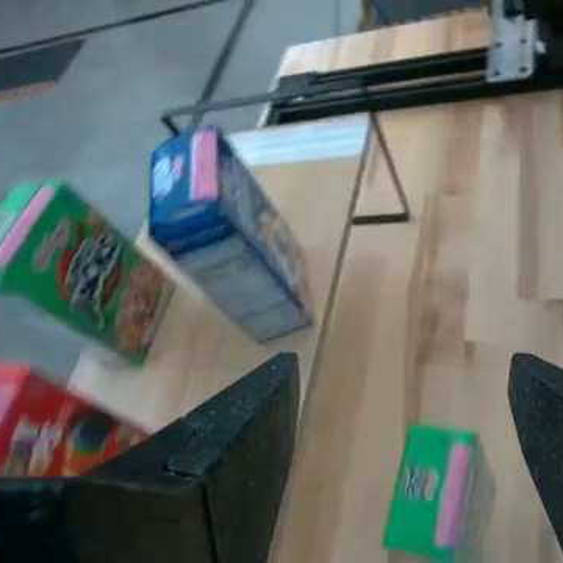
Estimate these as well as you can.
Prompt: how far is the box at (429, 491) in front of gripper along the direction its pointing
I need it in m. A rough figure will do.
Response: 0.13 m

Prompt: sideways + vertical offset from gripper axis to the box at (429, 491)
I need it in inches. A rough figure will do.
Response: 1 in to the right, 6 in down

